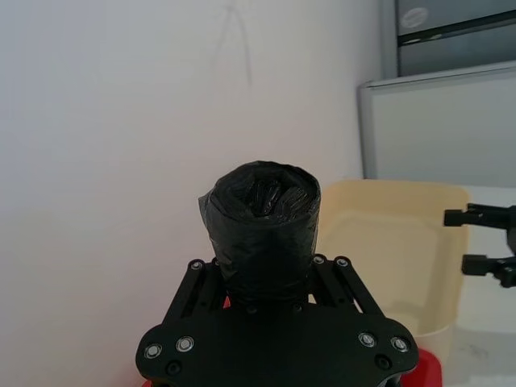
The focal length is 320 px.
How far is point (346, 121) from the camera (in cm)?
75.4
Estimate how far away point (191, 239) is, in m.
0.388
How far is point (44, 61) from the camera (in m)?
0.248
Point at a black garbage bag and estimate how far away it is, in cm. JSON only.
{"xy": [276, 226], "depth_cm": 10.4}
